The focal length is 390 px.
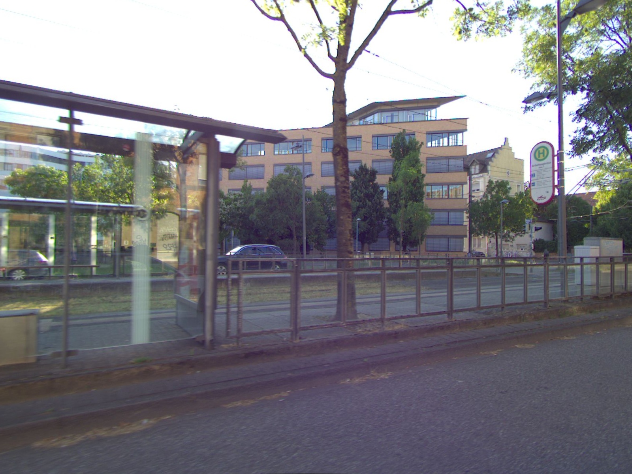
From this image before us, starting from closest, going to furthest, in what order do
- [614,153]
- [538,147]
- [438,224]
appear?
[538,147] < [614,153] < [438,224]

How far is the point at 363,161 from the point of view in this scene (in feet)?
158

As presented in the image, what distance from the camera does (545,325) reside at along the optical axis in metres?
6.73

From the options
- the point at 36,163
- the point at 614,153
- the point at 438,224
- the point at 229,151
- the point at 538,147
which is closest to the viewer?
the point at 229,151

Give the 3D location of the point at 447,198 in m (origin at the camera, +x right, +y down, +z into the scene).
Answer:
(18.13, -5.07, 54.01)

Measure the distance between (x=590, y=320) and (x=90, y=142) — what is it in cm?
889

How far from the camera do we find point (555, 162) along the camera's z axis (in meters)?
8.76

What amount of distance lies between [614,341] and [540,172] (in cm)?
407

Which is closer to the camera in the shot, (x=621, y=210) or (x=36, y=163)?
(x=36, y=163)

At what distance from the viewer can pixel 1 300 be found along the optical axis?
375 inches

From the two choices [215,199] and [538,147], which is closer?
[215,199]

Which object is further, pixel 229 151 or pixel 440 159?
pixel 440 159

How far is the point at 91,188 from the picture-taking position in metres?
22.5

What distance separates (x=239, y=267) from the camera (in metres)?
4.45

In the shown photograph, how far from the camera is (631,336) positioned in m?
6.77

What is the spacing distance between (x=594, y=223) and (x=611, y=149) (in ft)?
184

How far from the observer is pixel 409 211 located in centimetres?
3927

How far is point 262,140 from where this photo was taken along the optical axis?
4721 millimetres

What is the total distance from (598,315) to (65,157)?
9.41 meters

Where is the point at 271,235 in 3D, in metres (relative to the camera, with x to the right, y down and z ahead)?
(-4.60, -0.17, 39.46)

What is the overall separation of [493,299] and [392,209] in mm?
39240

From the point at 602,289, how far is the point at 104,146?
10.5m

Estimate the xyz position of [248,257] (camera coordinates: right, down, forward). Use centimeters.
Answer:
(-78, 23, 445)
